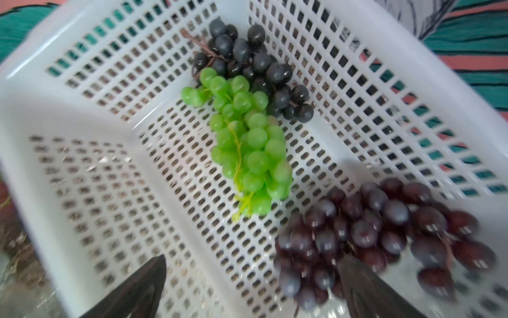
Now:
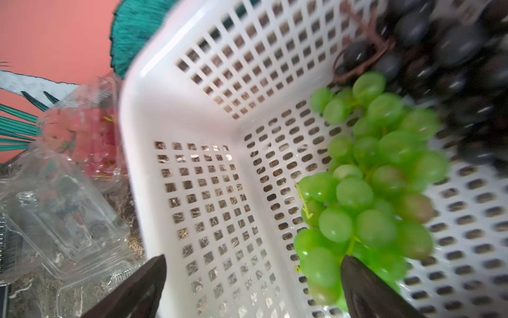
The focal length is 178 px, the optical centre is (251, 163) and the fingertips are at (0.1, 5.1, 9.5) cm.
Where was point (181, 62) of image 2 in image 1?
[52, 70]
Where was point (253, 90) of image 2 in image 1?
[134, 93]
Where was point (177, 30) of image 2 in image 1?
[42, 43]
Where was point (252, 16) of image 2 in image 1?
[111, 35]
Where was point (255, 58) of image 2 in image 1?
[126, 67]
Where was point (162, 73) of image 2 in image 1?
[31, 78]
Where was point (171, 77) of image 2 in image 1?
[43, 82]
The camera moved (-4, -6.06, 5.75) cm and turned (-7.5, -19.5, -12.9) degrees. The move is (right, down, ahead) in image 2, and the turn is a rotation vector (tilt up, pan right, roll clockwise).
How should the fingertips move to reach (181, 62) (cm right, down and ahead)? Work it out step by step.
Same point in image 1: (52, 70)
Lens distortion: small
With the camera's turn undone = (52, 70) rotated by (7.5, 19.5, 12.9) degrees = (165, 35)
Parallax in y = 35 - 62 = -27 px
Pixels from centre = 35 - 163 = -128 px
Depth = (focal length · move down - pixels from centre · move ahead) / parallax = (178 · (-6.06) - (-128) · 5.75) / (-27) = (-1078.68 - (-736)) / (-27) = -342.68 / (-27) = 12.7 cm
Right of the camera ≈ -5.0 cm
Down from the camera ≈ -6.7 cm
Offset = (right, down, depth) - fingertips = (-5.0, -6.7, 12.7) - (0.1, 5.1, 9.5) = (-5.1, -11.8, 3.2) cm
Would closing now pinch that exact spot? no
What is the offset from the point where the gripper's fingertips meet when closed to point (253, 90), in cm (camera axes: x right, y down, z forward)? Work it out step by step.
Same point in image 1: (134, 93)
Lens distortion: small
With the camera's turn undone = (134, 93) rotated by (7.5, 19.5, 12.9) degrees = (221, 59)
Parallax in x = 221 - 253 = -32 px
Pixels from centre = 221 - 251 = -30 px
Depth = (focal length · move right - pixels from centre · move ahead) / parallax = (178 · (-4) - (-30) · 5.75) / (-32) = (-712 - (-172.5)) / (-32) = -539.5 / (-32) = 16.9 cm
Right of the camera ≈ 0.2 cm
Down from the camera ≈ -6.4 cm
Offset = (right, down, depth) - fingertips = (0.2, -6.4, 16.9) - (0.1, 5.1, 9.5) = (0.1, -11.5, 7.4) cm
Would closing now pinch that exact spot? no
